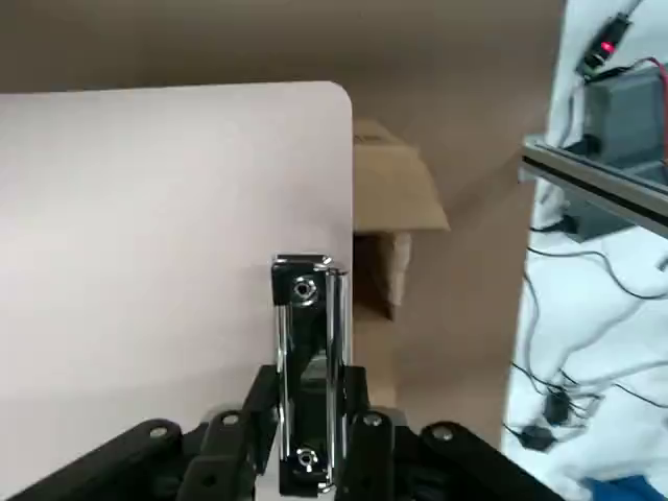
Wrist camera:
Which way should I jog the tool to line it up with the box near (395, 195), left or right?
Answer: The answer is right.
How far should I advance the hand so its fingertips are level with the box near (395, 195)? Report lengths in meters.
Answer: 0.242 meters forward.
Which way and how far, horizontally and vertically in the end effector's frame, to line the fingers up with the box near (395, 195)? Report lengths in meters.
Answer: Shift 0.060 meters right and 0.078 meters up.
